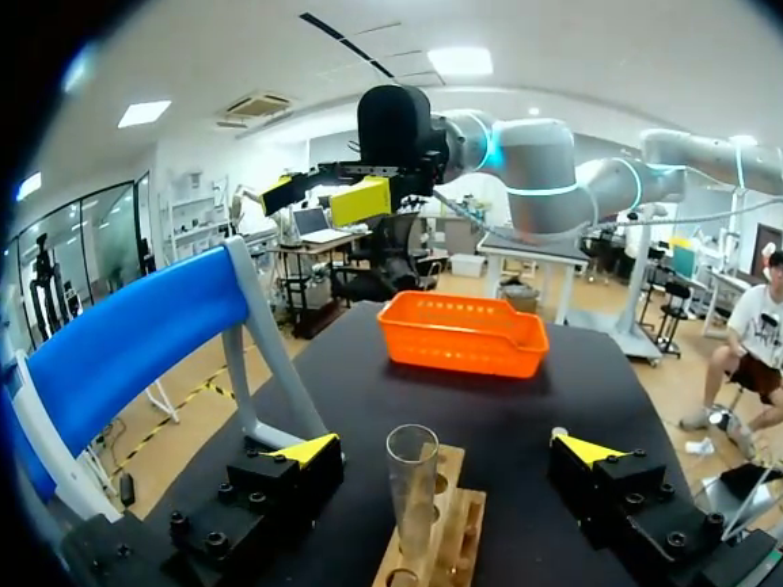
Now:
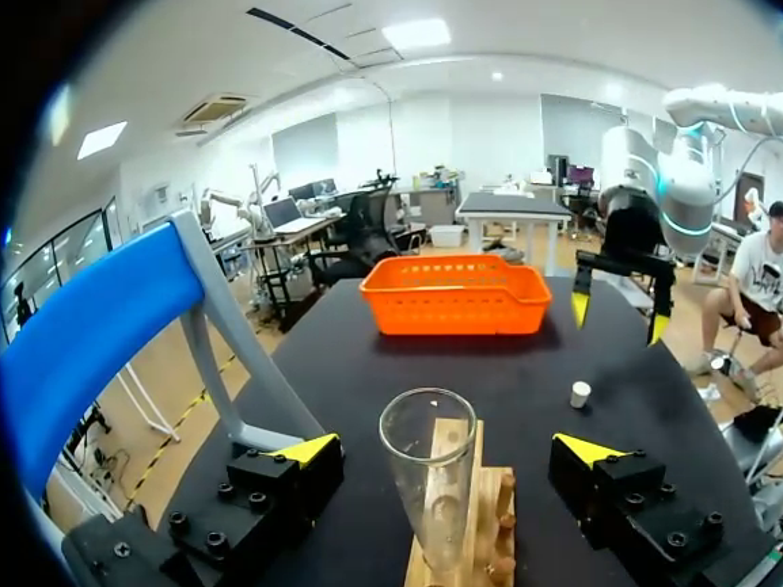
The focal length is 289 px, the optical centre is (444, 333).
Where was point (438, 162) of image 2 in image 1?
[468, 190]
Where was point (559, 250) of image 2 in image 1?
[574, 292]
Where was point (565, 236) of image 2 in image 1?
[582, 278]
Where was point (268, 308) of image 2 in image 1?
[283, 310]
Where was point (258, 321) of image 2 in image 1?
[272, 322]
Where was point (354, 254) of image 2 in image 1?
[375, 273]
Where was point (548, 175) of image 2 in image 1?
hidden
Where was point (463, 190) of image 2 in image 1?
[488, 222]
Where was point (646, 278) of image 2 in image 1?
[656, 328]
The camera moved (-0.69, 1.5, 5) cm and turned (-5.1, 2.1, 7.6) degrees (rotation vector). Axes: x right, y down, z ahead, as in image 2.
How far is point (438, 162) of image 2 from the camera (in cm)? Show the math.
In image 1: (468, 190)
Lens distortion: too large to triangulate
Depth by eye ≈ 438.4 cm
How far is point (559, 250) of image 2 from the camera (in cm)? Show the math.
In image 1: (574, 292)
Lens distortion: too large to triangulate
Depth by eye ≈ 332.8 cm
